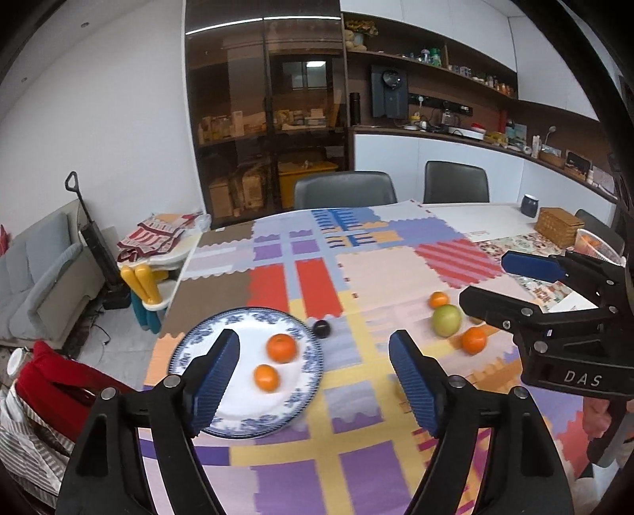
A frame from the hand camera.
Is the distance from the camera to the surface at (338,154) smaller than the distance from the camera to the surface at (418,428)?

No

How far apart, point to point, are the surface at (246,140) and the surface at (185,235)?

Looks like 636 millimeters.

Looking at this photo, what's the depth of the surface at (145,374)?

Looks like 1020 millimeters.

